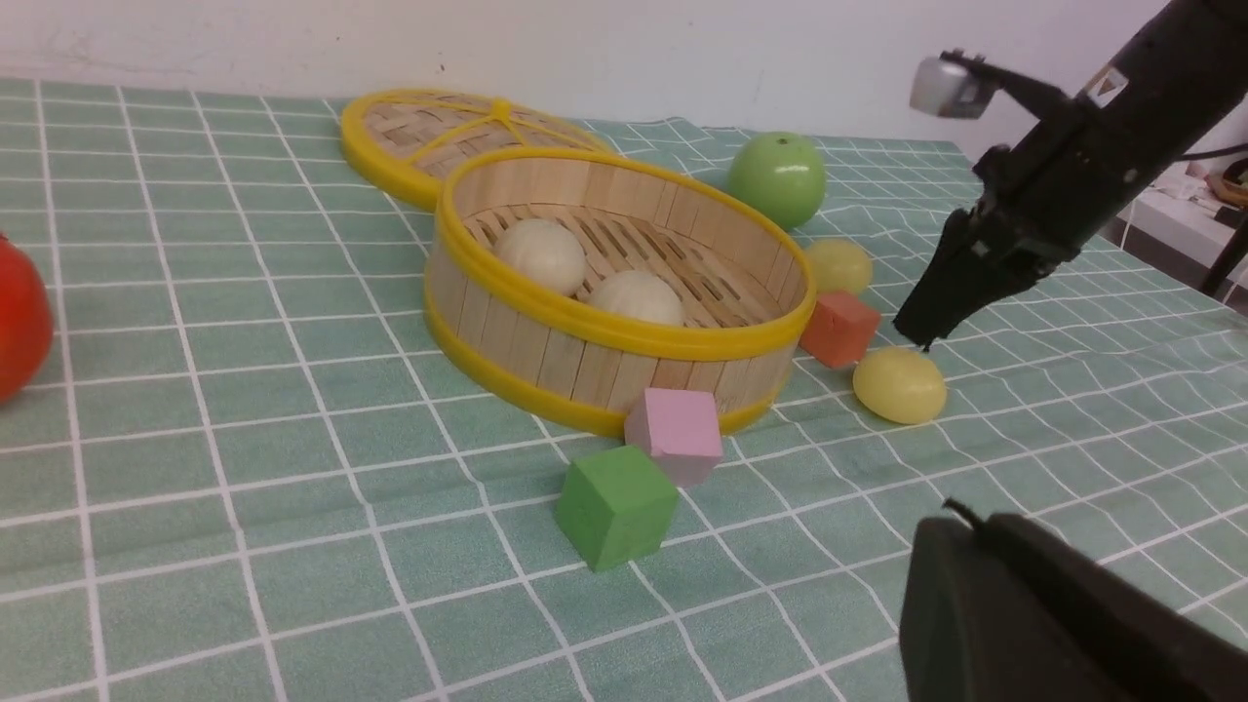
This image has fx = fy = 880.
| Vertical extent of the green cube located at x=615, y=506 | 0.033 meters |
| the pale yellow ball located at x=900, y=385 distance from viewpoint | 0.503 meters |
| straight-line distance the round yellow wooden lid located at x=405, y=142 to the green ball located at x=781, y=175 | 0.289 meters |
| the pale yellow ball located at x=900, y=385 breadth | 0.053 meters |
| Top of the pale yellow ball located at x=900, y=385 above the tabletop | 0.037 meters |
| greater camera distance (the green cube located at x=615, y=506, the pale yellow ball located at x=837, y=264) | the pale yellow ball |
